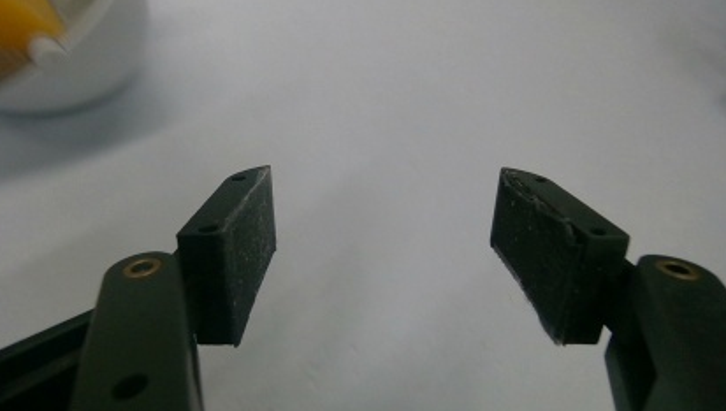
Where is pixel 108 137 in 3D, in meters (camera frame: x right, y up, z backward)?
(-0.110, 0.029, -0.161)

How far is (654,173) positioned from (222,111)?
0.256m

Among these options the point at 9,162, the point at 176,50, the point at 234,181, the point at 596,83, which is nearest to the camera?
the point at 234,181

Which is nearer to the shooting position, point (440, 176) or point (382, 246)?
point (382, 246)

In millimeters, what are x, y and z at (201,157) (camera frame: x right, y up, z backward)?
(-72, 21, -168)

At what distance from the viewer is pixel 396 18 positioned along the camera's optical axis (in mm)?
245

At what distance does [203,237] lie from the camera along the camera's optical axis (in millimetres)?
74

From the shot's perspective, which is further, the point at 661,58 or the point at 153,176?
the point at 661,58

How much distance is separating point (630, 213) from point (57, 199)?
10.99 inches

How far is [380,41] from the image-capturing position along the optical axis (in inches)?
9.09

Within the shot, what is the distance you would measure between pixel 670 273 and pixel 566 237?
0.018m

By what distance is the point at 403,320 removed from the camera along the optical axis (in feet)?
0.509

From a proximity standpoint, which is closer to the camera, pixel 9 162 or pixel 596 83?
pixel 9 162

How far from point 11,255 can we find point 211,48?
12.8 centimetres

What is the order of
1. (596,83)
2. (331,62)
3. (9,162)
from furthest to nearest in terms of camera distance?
1. (596,83)
2. (331,62)
3. (9,162)

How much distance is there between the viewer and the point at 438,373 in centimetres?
14.9

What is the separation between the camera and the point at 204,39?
0.654 ft

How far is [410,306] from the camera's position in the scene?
158mm

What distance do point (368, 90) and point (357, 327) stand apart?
0.127m

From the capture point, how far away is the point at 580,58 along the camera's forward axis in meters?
0.273

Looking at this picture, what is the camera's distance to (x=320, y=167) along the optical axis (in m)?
0.180

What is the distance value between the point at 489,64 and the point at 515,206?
17.9cm

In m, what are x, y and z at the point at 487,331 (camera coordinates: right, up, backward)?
(0.053, -0.053, -0.162)
